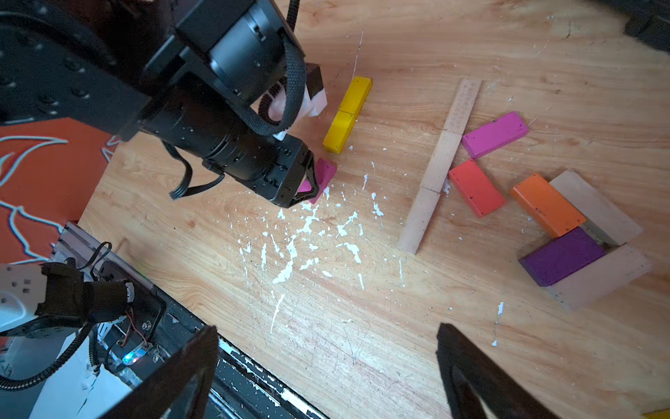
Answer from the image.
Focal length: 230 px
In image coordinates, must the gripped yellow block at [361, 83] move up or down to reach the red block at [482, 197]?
down
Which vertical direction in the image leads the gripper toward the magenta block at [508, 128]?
up
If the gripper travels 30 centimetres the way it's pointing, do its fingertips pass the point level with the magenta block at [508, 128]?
yes
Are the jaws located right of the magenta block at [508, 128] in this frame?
no
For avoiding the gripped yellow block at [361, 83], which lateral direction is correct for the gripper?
left
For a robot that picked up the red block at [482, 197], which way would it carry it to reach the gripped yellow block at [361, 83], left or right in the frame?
left
